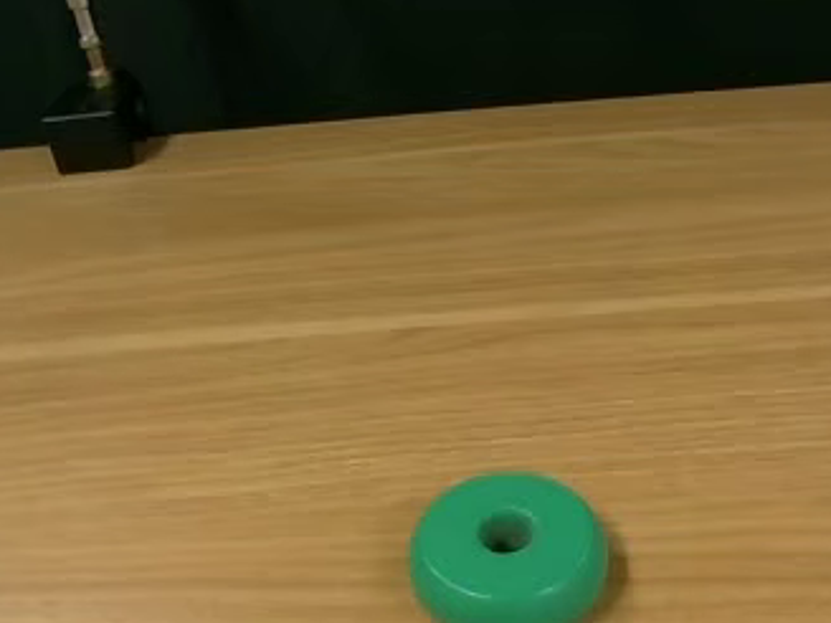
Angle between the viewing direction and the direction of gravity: 58°
